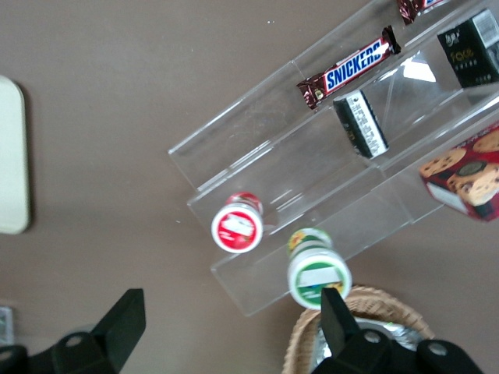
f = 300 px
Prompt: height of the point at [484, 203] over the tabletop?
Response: about 230 millimetres

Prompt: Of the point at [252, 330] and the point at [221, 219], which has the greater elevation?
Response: the point at [221, 219]

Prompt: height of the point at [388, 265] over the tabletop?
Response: about 0 millimetres

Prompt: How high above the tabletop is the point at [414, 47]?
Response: about 15 millimetres

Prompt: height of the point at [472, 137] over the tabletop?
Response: about 154 millimetres

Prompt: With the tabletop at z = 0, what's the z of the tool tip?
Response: about 343 millimetres

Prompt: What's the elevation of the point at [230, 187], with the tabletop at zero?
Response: about 64 millimetres

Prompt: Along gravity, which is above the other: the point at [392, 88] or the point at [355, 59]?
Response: the point at [355, 59]

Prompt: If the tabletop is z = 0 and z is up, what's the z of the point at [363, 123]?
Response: about 138 millimetres

